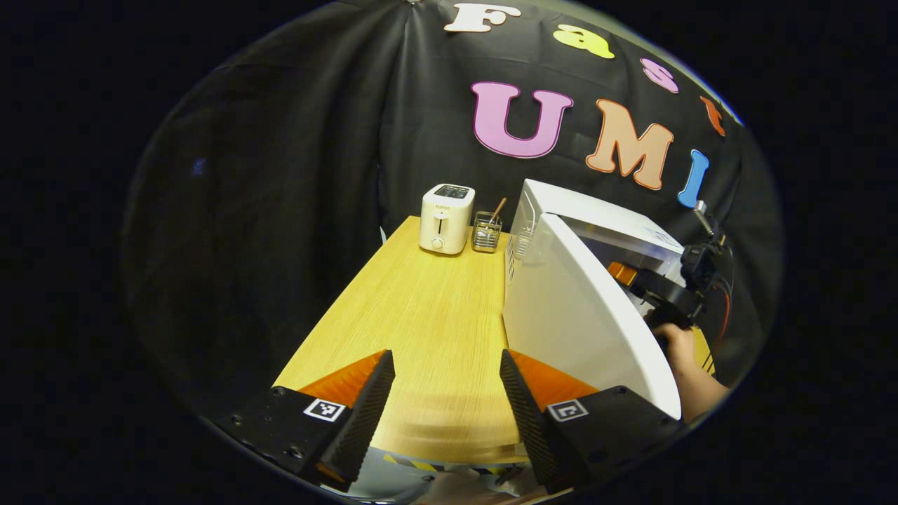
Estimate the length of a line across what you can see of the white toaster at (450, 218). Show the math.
Physical size ~ 12.4 cm
Edges: (421, 214), (469, 222)
Size in the image = sqrt((469 - 421)**2 + (222 - 214)**2) = 49 px
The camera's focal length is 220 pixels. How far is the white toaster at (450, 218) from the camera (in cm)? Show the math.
Depth = focal length * physical size / size in the image = 220 * 12.4 / 49 = 55.7 cm
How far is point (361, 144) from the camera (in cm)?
59.1
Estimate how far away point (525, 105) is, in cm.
52.6
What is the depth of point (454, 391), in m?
0.280
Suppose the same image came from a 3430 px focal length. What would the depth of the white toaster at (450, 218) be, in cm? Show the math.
Depth = focal length * physical size / size in the image = 3430 * 12.4 / 49 = 868.0 cm
